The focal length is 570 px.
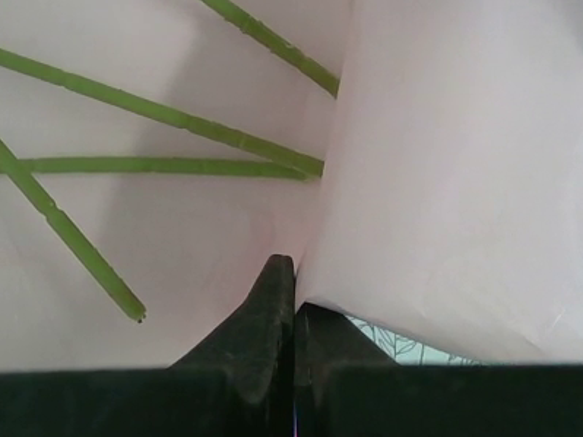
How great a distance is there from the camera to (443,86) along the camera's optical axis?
4.42 inches

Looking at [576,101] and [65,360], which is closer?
[576,101]

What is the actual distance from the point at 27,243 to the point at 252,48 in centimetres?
10.4

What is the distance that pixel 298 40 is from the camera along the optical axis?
207mm

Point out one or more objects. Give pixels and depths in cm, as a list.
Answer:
- paper (515, 170): 11.1 cm

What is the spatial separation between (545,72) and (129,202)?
0.459 feet

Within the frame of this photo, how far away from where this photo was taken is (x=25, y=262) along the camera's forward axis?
7.67 inches

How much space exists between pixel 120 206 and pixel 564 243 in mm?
143

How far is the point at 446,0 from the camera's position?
0.376ft

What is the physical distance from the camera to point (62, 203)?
0.20 meters

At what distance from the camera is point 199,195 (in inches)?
7.98

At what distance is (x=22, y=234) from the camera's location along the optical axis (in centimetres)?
19.4

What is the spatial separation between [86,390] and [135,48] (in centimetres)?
18.5

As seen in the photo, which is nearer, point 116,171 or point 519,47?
point 519,47

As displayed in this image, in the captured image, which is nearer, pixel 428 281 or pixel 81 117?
pixel 428 281

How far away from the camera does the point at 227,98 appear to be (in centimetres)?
20.4

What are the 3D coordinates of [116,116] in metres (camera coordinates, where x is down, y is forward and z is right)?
(-0.036, 0.198, -0.061)

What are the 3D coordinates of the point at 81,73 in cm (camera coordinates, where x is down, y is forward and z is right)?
(-5.0, 19.6, -7.3)
